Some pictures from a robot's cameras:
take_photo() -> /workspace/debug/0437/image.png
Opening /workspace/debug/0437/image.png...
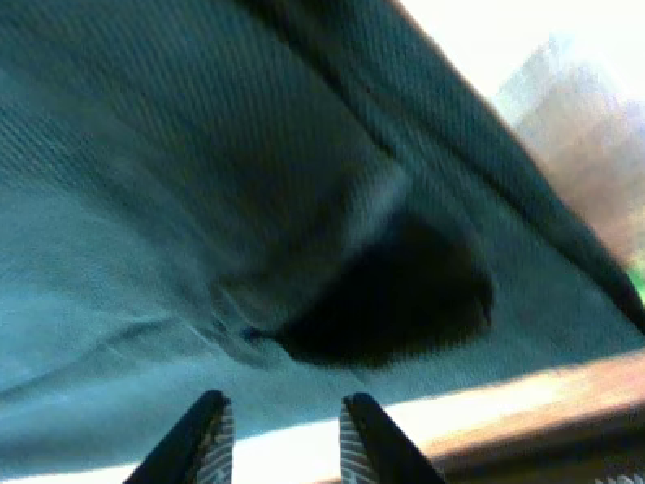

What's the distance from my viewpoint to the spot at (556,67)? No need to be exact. ~7 cm
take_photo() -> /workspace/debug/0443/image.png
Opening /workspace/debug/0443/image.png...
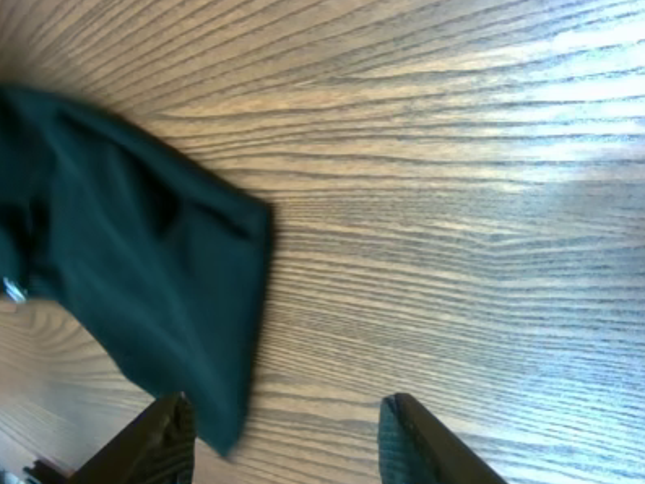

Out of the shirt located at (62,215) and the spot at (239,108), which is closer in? the spot at (239,108)
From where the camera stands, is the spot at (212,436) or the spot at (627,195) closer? the spot at (627,195)
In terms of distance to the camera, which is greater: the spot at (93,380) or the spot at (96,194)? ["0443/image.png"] the spot at (93,380)
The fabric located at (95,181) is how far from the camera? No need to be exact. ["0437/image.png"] ~9 cm
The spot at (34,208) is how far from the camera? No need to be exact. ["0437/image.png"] ~10 cm
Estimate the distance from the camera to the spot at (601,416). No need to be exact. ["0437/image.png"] ~16 cm
